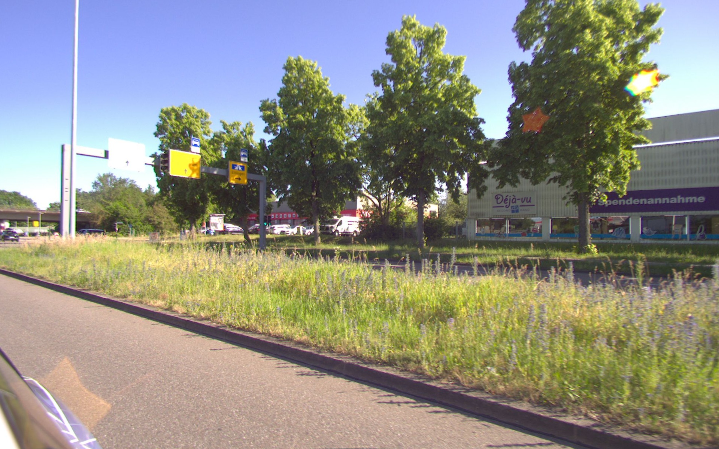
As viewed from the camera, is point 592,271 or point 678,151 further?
point 678,151

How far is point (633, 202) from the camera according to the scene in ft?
86.4

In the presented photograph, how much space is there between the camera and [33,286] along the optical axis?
9.75 m

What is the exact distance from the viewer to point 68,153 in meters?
20.0

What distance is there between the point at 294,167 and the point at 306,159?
1.47 metres

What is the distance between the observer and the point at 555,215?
29.2m

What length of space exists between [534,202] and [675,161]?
890cm

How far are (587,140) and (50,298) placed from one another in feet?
76.5

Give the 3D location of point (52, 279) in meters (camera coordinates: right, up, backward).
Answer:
(-8.06, -1.46, -9.97)

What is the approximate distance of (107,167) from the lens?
69.0 ft

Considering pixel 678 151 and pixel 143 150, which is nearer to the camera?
pixel 143 150

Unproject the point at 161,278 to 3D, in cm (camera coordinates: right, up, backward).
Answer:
(-399, -112, -775)

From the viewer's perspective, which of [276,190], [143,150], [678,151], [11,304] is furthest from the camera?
[276,190]

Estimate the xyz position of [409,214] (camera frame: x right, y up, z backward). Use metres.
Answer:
(6.60, 1.03, -44.22)

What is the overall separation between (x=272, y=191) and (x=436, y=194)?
61.7 ft

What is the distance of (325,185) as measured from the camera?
98.3 ft

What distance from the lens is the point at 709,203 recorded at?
2394 cm

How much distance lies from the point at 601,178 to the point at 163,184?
41.3 metres

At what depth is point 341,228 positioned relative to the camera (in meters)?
44.0

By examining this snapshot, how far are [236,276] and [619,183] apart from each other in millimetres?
22679

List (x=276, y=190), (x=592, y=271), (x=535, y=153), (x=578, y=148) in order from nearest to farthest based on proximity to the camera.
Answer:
1. (x=592, y=271)
2. (x=578, y=148)
3. (x=535, y=153)
4. (x=276, y=190)

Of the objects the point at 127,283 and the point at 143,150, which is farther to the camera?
the point at 143,150

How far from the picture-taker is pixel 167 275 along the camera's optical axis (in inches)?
343
